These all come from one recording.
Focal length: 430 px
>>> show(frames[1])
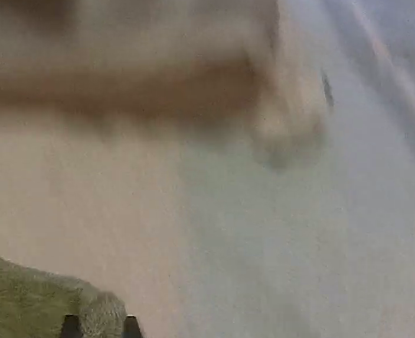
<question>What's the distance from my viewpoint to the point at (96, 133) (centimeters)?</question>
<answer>approx. 31.3 centimeters</answer>
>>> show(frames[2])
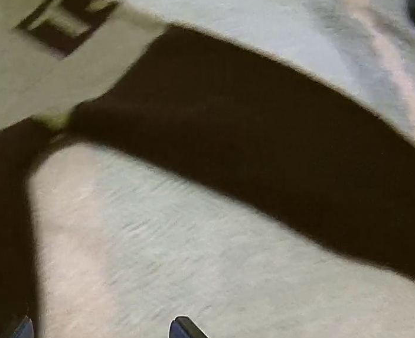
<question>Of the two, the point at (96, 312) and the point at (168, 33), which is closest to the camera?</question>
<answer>the point at (96, 312)</answer>
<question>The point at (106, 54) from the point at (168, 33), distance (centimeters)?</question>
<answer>approx. 4.6 centimeters</answer>
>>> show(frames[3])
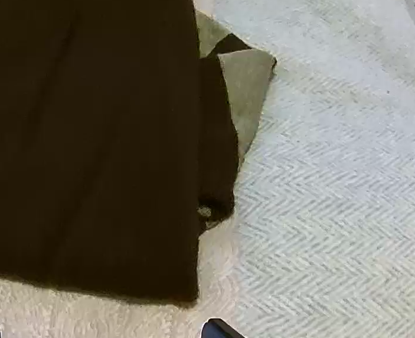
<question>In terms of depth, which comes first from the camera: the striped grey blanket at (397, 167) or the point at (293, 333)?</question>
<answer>the point at (293, 333)</answer>
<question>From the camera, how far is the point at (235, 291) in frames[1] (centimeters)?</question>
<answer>approx. 22.4 centimeters</answer>
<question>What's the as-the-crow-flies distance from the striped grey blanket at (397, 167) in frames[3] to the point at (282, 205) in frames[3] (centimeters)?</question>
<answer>approx. 9.7 centimeters</answer>
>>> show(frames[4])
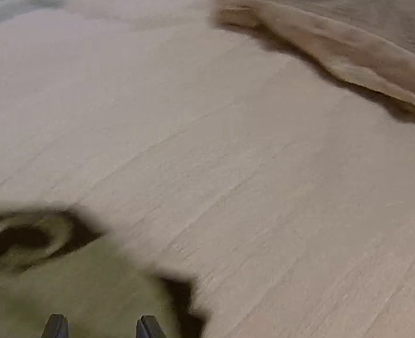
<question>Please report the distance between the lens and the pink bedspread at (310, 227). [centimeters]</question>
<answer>approx. 31.7 centimeters</answer>
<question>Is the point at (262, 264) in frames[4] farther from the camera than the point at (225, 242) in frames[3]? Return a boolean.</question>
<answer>true</answer>
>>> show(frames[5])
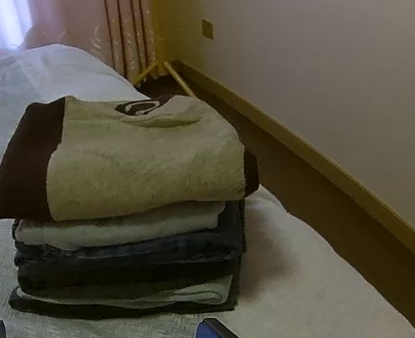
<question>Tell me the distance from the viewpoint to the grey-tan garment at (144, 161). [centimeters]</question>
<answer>approx. 50.8 centimeters</answer>
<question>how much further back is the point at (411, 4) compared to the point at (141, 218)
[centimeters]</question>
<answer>approx. 74.6 centimeters</answer>
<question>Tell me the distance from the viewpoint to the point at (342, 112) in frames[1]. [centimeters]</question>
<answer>approx. 36.7 centimeters</answer>
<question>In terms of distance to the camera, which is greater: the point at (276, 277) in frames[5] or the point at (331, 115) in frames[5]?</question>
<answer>the point at (331, 115) in frames[5]</answer>
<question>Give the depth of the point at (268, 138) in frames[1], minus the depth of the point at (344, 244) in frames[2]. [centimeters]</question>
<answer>6.1 centimeters</answer>
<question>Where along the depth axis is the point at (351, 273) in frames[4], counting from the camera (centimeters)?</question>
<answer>approx. 29.1 centimeters</answer>
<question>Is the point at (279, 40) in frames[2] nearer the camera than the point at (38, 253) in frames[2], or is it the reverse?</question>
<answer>the point at (38, 253) in frames[2]</answer>
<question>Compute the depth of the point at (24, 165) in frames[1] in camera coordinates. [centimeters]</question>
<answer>approx. 28.0 centimeters</answer>
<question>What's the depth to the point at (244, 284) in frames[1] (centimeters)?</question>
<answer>approx. 22.8 centimeters</answer>
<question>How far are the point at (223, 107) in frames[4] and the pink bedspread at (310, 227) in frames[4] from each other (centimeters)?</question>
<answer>approx. 15.3 centimeters</answer>
